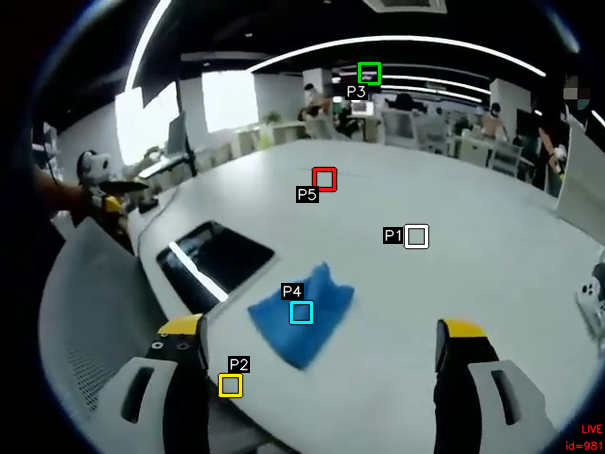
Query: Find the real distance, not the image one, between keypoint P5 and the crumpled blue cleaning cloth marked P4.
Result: 43.8 cm
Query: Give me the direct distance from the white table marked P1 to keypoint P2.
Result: 34.1 cm
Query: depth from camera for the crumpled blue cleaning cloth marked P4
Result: 20.0 cm
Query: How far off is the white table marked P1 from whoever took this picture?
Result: 31.0 cm
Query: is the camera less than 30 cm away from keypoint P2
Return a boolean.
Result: True
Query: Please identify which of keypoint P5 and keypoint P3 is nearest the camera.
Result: Keypoint P5
